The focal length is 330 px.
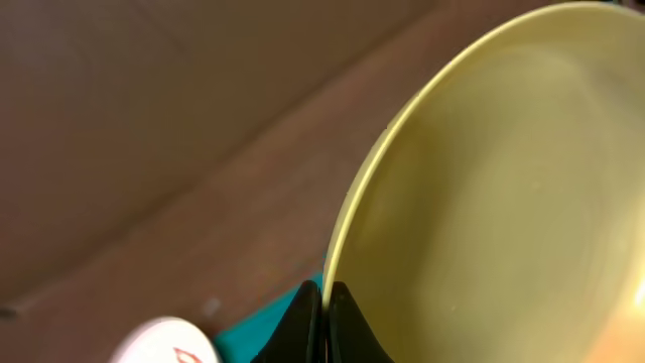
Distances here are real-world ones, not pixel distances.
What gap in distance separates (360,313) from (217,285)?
44.2 cm

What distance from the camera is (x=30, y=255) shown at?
2.061 ft

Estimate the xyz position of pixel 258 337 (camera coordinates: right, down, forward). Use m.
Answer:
(-0.079, 0.185, 0.389)

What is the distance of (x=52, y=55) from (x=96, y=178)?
21.7cm

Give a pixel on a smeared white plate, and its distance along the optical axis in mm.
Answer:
(165, 346), 416 mm

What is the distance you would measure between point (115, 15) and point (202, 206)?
309 mm

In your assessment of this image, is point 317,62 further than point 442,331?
Yes

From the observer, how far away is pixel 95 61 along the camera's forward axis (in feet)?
1.398

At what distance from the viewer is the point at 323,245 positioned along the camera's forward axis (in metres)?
0.416

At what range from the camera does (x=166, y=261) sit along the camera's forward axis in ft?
1.793

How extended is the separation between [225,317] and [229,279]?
51 mm

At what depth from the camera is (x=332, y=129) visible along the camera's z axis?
51.9cm

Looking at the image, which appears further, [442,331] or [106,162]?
[106,162]

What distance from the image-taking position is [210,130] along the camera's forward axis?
56.1 centimetres

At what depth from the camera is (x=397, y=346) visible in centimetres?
11.9

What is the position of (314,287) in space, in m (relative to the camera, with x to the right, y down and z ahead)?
(-0.003, 0.028, 0.087)

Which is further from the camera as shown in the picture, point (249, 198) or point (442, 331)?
point (249, 198)

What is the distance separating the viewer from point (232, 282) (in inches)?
17.94
